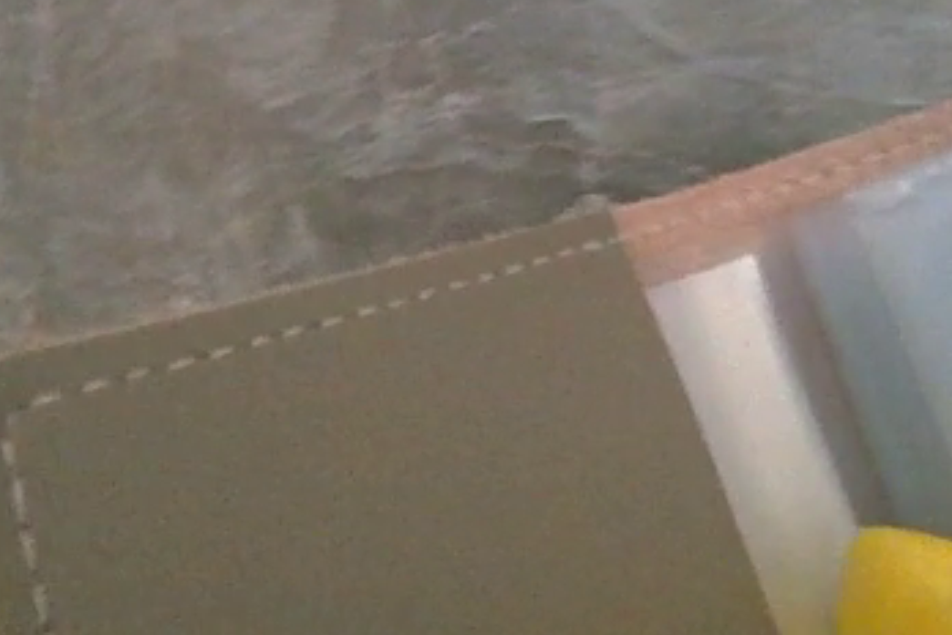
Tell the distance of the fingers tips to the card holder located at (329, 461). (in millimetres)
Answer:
34 mm from the fingertips.
